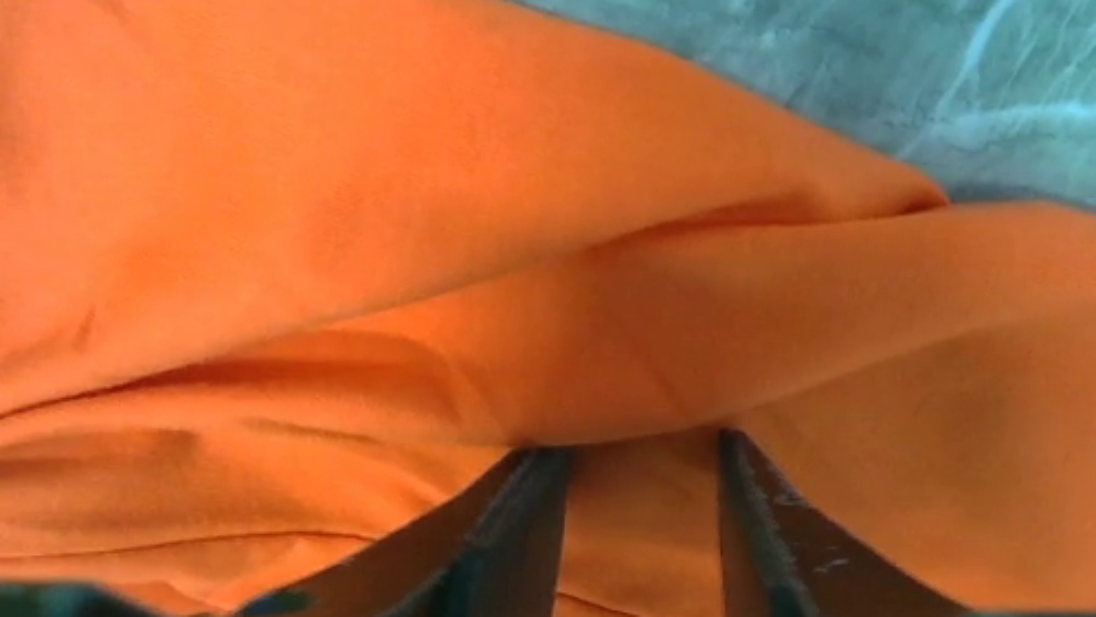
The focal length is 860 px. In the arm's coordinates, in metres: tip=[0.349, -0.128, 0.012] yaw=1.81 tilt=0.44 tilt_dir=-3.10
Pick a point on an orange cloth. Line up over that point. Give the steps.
Orange cloth: at (341, 227)
Where the gripper would land: (639, 445)
Gap right in the picture ≈ -0.042 m
Gap up in the picture ≈ 0.042 m
Picture right, in the arm's axes = (cos(yaw), sin(yaw)) = (cos(1.81), sin(1.81)) = (-0.237, 0.972)
Picture up, in the arm's axes = (-sin(yaw), cos(yaw)) = (-0.972, -0.237)
Move = gap right × picture right + gap up × picture up = -0.042 × (-0.237, 0.972) + 0.042 × (-0.972, -0.237) = (-0.031, -0.051) m
Target = tip + move = (0.349, -0.128) + (-0.031, -0.051) = (0.318, -0.179) m
Distance to move = √((-0.031)² + (-0.051)²) = 0.060 m
Lined up to begin with (within 0.02 m)? 0.060 ≥ 0.02, so no
